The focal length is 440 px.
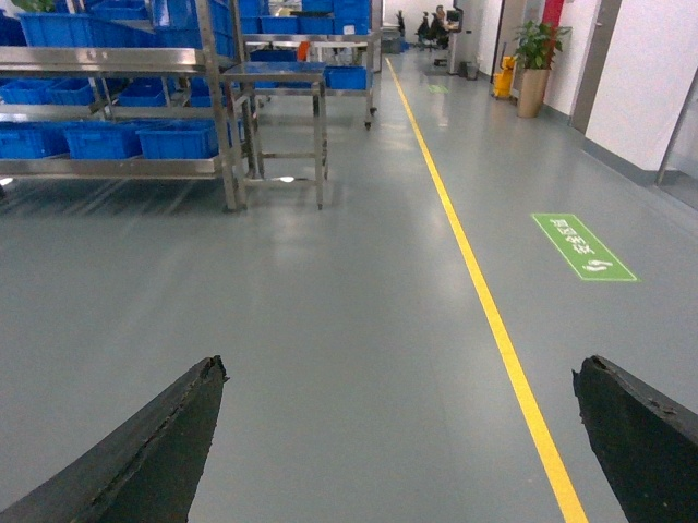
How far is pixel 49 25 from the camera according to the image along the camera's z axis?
211.0 centimetres

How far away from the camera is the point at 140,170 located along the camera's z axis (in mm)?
2401

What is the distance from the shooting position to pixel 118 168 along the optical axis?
240.2cm

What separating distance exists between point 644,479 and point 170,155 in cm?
263.6

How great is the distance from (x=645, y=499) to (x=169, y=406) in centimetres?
8.8

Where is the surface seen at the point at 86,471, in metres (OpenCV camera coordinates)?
(-0.041, 0.030, 0.066)

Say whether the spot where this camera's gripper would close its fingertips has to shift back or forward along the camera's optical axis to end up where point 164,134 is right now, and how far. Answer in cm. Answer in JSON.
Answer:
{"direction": "forward", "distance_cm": 224.3}

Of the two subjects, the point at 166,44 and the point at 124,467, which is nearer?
the point at 124,467

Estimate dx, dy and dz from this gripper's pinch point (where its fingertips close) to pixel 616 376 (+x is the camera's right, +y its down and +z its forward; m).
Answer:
(0.045, -0.001, -0.011)

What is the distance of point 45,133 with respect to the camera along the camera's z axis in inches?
95.05

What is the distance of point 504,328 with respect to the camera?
1725mm

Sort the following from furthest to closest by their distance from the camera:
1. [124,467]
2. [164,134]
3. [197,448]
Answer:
[164,134], [197,448], [124,467]

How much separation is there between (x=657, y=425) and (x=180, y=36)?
3.007m

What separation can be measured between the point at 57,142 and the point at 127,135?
1.515 feet

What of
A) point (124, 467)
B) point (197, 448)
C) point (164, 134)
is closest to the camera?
point (124, 467)

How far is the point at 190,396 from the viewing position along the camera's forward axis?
8.3 cm

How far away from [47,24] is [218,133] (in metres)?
0.897

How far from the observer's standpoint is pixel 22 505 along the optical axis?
60 millimetres

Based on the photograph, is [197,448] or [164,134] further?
[164,134]

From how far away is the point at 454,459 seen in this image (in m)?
1.224

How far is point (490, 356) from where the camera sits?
1.585 metres

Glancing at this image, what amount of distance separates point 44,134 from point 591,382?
303.1cm

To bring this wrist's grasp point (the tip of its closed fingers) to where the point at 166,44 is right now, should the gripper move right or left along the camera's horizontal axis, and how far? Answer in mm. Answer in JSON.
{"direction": "left", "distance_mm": 1124}

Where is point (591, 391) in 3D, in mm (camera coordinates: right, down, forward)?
(51, 26, 95)

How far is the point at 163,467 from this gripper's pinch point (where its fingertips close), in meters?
0.051

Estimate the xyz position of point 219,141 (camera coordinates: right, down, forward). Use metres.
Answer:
(-0.777, -0.733, 2.470)
